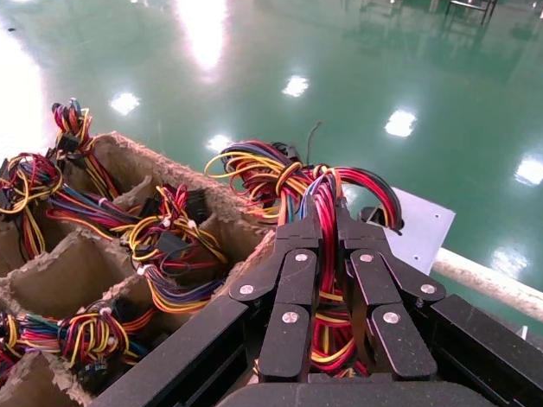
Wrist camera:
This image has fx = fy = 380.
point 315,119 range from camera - 2.2 metres
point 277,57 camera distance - 2.7 metres
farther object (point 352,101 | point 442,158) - point 352,101
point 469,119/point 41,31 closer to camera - point 469,119
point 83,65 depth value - 2.6 metres
